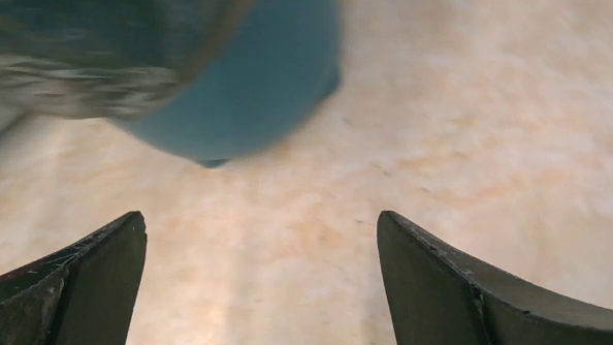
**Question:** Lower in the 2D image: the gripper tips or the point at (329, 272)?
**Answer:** The point at (329, 272).

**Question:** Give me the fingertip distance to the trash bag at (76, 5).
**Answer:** 0.095 meters.

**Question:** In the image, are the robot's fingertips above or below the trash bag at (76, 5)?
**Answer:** Below.

